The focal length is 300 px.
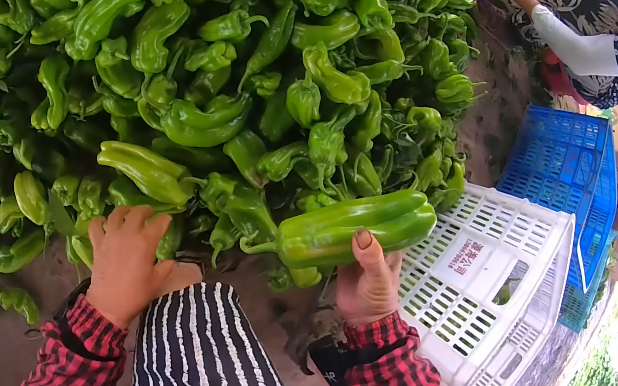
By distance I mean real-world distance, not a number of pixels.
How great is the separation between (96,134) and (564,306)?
198.8 cm

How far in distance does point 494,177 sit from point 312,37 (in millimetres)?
698

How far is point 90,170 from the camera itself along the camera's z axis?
371mm

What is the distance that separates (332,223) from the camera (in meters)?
0.274

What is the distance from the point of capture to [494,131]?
0.750 metres

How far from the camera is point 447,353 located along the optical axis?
1.368 ft

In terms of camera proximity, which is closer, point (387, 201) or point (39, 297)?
point (387, 201)

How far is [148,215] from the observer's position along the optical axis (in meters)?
0.297

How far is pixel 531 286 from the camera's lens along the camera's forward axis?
1.301 ft

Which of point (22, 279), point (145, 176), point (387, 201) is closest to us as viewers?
point (387, 201)

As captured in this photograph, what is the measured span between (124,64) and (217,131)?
150 millimetres

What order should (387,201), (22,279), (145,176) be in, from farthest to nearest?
(22,279) > (145,176) > (387,201)

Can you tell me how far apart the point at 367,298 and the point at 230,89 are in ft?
1.036

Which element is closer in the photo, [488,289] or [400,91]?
[488,289]

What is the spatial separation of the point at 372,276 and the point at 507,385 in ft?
2.829

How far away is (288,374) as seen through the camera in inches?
26.02

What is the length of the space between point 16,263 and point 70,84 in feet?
1.063

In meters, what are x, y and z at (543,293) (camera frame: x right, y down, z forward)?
(0.688, 0.258, 0.644)

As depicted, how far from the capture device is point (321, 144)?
0.373 meters

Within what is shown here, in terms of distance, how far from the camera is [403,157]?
19.78 inches

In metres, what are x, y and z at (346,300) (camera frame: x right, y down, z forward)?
(0.040, 0.110, 0.298)

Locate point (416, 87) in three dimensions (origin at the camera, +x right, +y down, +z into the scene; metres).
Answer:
(0.223, -0.220, 0.572)
